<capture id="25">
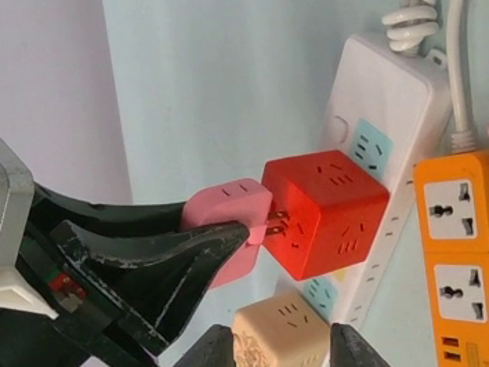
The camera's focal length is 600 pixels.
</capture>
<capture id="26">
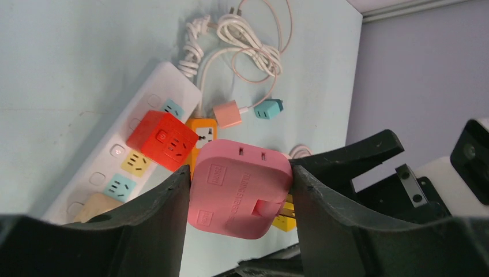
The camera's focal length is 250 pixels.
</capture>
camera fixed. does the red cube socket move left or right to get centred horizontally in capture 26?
Right.
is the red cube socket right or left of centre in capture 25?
Right.
